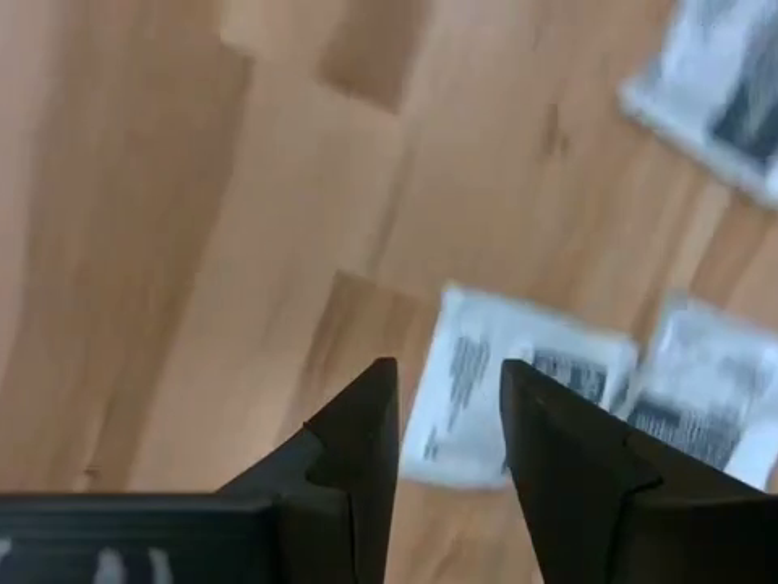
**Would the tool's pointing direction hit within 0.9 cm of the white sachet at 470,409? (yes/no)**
No.

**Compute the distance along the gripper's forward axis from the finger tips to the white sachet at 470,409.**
23 mm.

